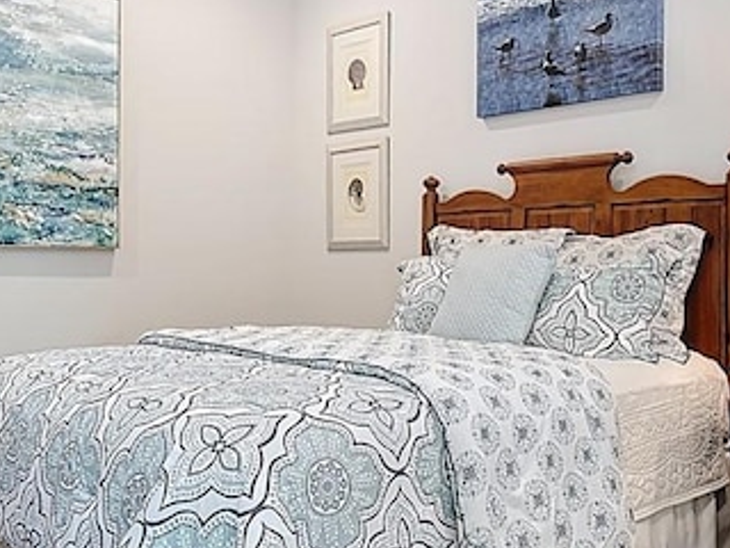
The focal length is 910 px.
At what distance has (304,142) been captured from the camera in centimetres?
507

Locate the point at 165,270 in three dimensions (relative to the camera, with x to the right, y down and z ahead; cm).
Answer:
(-99, -2, 464)

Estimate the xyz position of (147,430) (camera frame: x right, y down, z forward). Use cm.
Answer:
(-43, 31, 187)

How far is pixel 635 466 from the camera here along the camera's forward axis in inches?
97.6

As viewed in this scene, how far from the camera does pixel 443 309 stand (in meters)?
3.29

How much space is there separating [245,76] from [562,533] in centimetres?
347

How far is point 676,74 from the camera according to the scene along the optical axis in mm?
3326

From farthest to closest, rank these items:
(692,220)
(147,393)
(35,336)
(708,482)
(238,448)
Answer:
1. (35,336)
2. (692,220)
3. (708,482)
4. (147,393)
5. (238,448)

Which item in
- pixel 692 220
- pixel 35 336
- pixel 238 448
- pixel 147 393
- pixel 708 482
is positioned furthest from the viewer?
pixel 35 336

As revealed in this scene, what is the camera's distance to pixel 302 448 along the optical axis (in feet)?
5.66

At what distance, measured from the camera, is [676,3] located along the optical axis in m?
3.32

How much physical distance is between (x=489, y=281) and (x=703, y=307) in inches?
30.6

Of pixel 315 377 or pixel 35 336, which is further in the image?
pixel 35 336

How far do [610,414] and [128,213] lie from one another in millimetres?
2860

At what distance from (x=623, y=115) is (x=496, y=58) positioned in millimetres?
716

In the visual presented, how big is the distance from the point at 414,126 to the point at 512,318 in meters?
1.63

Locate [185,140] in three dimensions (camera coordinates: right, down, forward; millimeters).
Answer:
(-913, -689, 4718)

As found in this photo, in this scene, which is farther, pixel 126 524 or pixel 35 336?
pixel 35 336

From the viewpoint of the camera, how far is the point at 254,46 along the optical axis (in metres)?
4.98

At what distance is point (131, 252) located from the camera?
14.8 feet

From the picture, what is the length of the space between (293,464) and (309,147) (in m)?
3.50

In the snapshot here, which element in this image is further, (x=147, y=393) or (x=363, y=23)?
(x=363, y=23)

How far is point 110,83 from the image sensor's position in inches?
173
